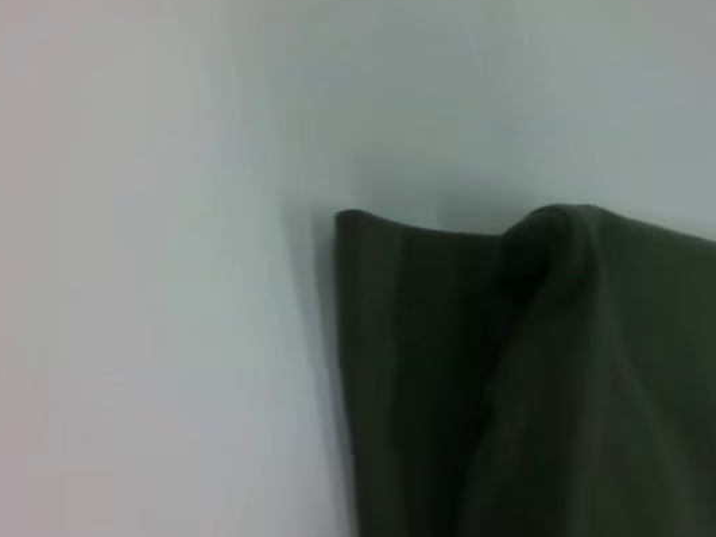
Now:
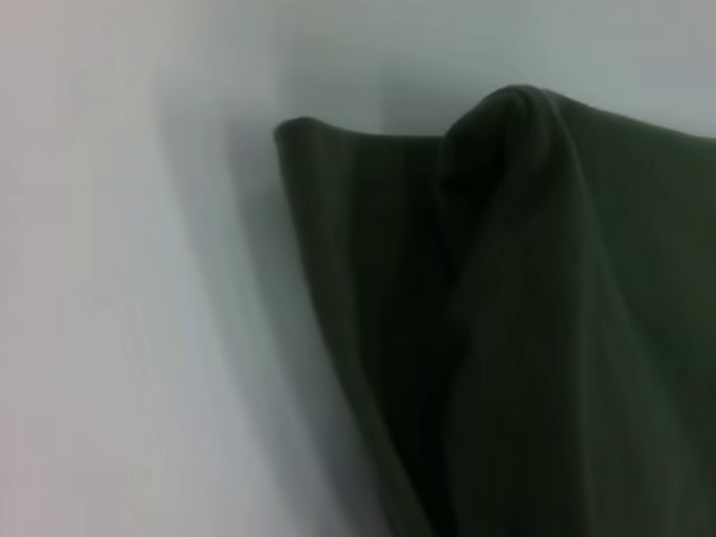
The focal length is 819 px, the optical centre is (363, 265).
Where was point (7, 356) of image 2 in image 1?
[144, 422]
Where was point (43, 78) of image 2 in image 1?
[175, 198]
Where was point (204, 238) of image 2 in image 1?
[296, 327]
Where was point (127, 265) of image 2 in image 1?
[236, 349]
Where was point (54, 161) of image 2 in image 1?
[182, 264]
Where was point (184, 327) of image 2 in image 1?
[279, 402]
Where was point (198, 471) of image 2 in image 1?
[290, 525]
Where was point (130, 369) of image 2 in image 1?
[237, 436]
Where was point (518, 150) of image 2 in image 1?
[559, 259]
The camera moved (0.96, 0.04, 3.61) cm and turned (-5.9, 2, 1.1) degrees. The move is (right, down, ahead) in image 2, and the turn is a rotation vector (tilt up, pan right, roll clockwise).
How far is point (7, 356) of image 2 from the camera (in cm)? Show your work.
In image 1: (144, 422)
Lens distortion: small
Corrected for the turn = (144, 422) rotated by (5.9, -2, -1.1) degrees = (119, 341)
Parallax in x = 119 - 7 = 112 px
Pixels from centre = 119 - 363 = -244 px
Depth = (focal length * move right - pixels from centre * move ahead) / parallax = (819 * 0.96 - (-244) * 3.61) / 112 = (786.24 - (-880.84)) / 112 = 1667.08 / 112 = 14.9 cm
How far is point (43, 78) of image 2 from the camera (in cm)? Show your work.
In image 1: (175, 198)
Lens distortion: small
Corrected for the turn = (175, 198) rotated by (5.9, -2, -1.1) degrees = (140, 115)
Parallax in x = 140 - 43 = 97 px
Pixels from centre = 140 - 363 = -223 px
Depth = (focal length * move right - pixels from centre * move ahead) / parallax = (819 * 0.96 - (-223) * 3.61) / 97 = (786.24 - (-805.03)) / 97 = 1591.27 / 97 = 16.4 cm
